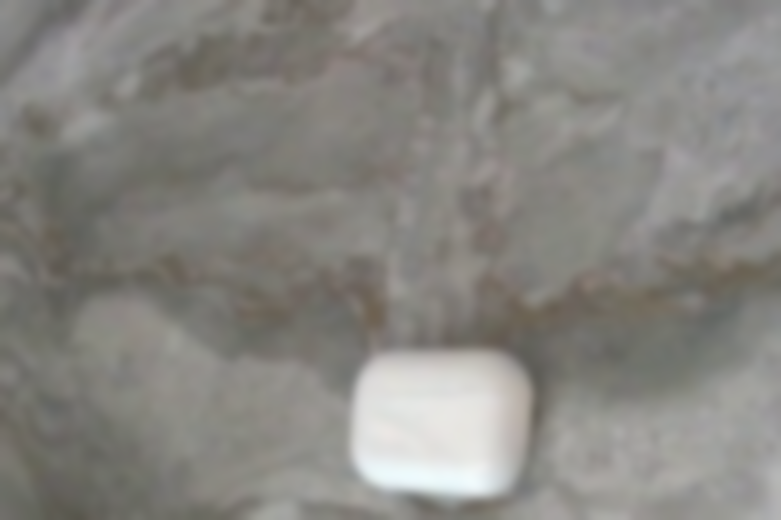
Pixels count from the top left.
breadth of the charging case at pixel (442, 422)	2.3 inches
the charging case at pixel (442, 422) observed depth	11.5 inches
